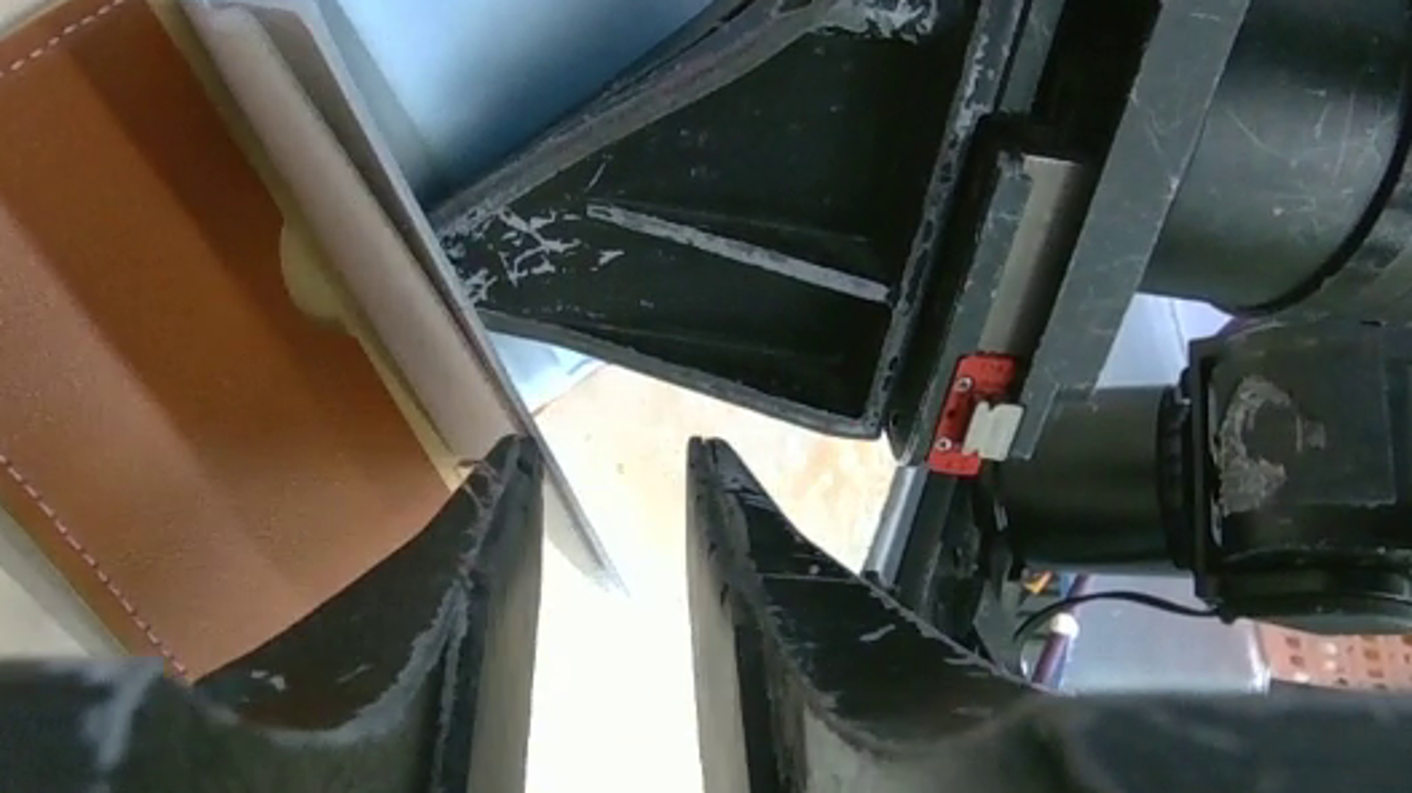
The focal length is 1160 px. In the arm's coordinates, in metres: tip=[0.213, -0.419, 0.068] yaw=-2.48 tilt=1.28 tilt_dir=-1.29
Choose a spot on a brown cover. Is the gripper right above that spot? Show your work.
Brown cover: pixel (28, 226)
Going straight down, the gripper lands at: (337, 484)
Error right in the picture ≈ -0.054 m
Error up in the picture ≈ 0.028 m
Picture right, in the arm's axes = (cos(yaw), sin(yaw)) = (cos(-2.48), sin(-2.48)) = (-0.789, -0.614)
Picture up, in the arm's axes = (-sin(yaw), cos(yaw)) = (0.614, -0.789)
Move = error right × picture right + error up × picture up = -0.054 × (-0.789, -0.614) + 0.028 × (0.614, -0.789) = (0.060, 0.011) m
Goal = tip + move = (0.213, -0.419) + (0.060, 0.011) = (0.273, -0.408) m
Distance to move = √(0.060² + 0.011²) = 0.061 m
Lined up (within 0.02 m)? 0.061 ≥ 0.02, so no
